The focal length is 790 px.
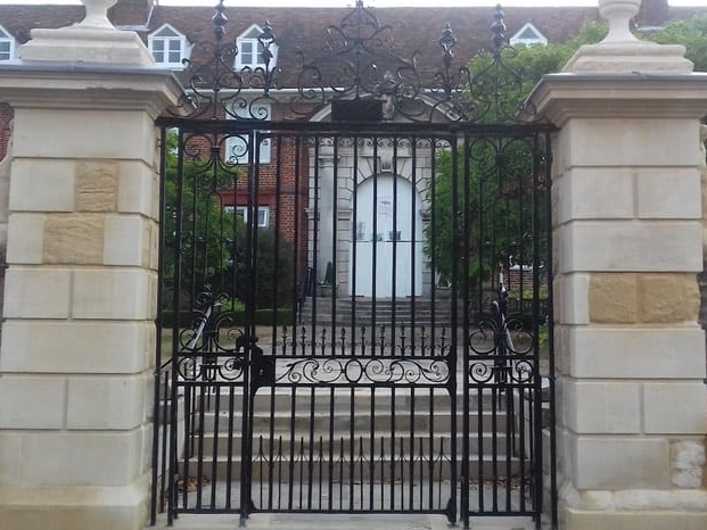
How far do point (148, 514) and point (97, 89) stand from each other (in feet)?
8.68

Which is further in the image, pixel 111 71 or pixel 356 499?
pixel 356 499

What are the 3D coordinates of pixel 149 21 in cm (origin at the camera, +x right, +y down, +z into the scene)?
(-630, -755, 2427)

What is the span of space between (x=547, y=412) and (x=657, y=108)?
8.58 feet

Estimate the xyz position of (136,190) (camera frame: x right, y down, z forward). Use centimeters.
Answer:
(-130, -45, 472)

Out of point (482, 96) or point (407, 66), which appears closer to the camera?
point (407, 66)

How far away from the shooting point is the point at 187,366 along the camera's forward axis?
5226mm

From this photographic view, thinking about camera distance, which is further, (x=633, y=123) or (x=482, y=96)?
(x=482, y=96)

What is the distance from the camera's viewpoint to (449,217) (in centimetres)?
1306

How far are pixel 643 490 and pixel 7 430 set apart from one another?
378cm

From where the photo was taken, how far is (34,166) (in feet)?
15.5

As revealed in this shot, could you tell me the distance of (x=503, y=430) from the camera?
6786 mm

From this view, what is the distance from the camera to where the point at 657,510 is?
4.67 meters

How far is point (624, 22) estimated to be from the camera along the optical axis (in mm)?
5024

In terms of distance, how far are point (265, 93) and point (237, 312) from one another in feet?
30.3

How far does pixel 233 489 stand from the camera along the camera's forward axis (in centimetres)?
601

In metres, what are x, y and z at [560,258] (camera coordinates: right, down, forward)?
(1.33, -0.04, 5.09)

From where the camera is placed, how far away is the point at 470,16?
23.8 metres

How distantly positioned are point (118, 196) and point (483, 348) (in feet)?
23.1

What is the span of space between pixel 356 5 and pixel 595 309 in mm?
2522

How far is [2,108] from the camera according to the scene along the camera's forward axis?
22393mm
